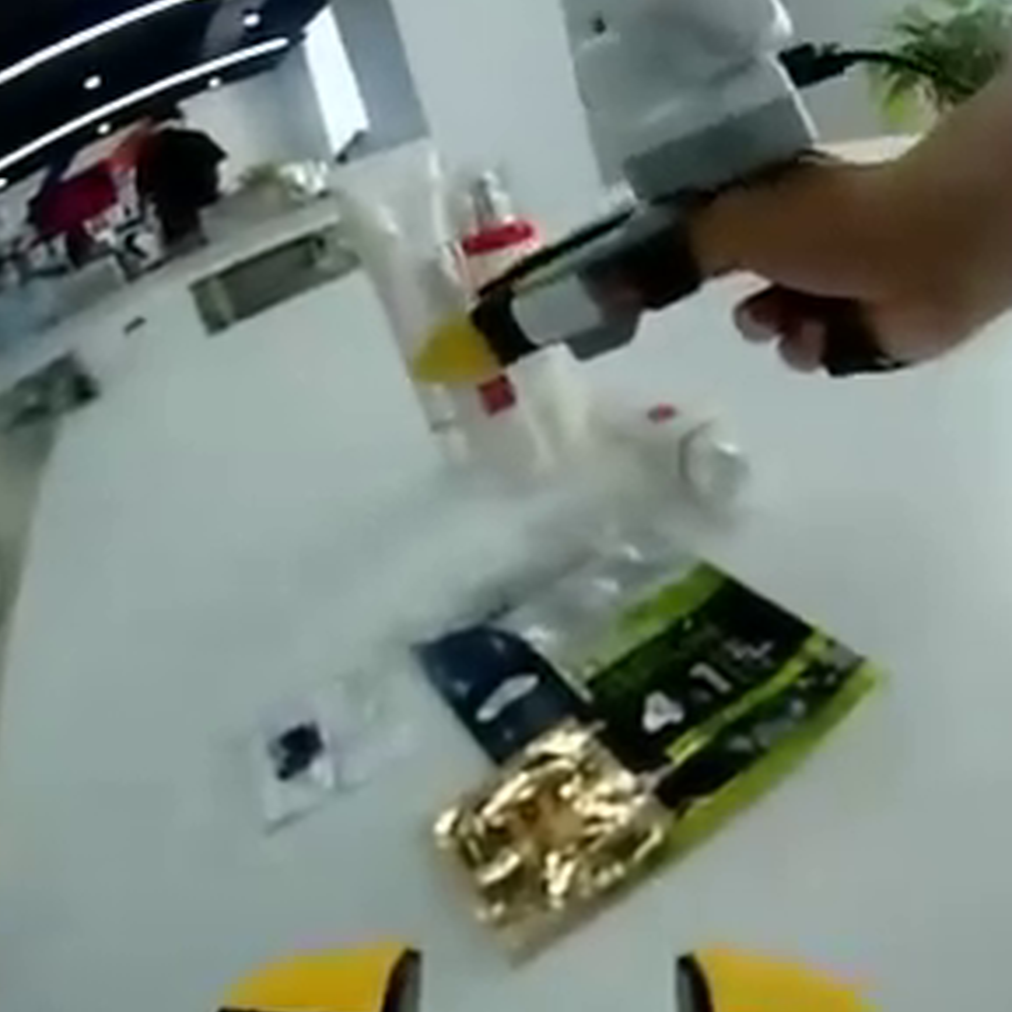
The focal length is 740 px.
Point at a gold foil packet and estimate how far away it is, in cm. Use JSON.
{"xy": [562, 824], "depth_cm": 21.9}
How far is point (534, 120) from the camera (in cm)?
232.5
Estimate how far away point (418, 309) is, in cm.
33.9
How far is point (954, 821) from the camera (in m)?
0.190
